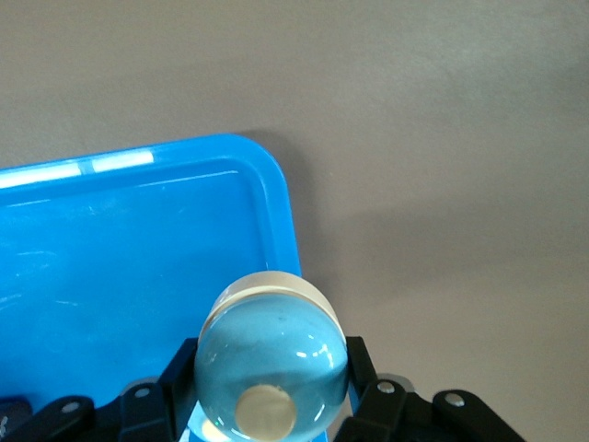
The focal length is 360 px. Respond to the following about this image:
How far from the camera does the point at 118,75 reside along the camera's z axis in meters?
0.22

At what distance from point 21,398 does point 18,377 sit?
20mm

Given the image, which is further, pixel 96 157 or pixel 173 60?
pixel 173 60

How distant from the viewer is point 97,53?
0.22 metres

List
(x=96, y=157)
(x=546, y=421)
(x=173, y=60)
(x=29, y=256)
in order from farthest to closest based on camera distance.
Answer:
(x=546, y=421)
(x=29, y=256)
(x=173, y=60)
(x=96, y=157)

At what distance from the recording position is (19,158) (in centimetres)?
23.9

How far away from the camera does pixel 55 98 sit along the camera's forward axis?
0.23 metres

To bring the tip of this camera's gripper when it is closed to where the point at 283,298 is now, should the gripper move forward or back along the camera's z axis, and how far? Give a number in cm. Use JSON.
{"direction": "back", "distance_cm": 3.0}

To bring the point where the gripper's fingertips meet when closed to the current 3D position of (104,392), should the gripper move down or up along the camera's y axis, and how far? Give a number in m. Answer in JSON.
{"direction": "down", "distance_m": 0.077}

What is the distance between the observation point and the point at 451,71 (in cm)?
22.0

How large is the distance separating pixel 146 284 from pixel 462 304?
0.23 meters

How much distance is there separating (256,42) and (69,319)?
24.0 cm

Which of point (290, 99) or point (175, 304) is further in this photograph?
point (175, 304)

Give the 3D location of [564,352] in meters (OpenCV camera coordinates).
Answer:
(0.204, 0.099, 0.269)

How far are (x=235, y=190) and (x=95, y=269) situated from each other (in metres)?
0.12

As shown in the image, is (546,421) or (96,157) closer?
(96,157)

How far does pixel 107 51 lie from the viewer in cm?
22.1

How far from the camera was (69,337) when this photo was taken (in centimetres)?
27.0

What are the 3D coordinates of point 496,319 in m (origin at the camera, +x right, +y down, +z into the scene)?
(0.149, 0.073, 0.263)

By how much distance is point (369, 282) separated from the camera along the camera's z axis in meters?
0.26

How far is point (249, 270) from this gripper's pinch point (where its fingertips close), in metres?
0.10

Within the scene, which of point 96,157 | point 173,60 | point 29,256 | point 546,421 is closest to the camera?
point 96,157

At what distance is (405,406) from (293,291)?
0.185ft

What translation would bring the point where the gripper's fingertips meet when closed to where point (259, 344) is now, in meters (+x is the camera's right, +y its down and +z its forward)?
(-0.002, -0.018, -0.044)

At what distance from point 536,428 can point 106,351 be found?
0.35 m

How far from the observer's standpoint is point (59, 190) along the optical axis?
0.759 feet

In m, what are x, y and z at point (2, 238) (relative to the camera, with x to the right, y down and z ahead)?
(-0.209, 0.012, 0.250)
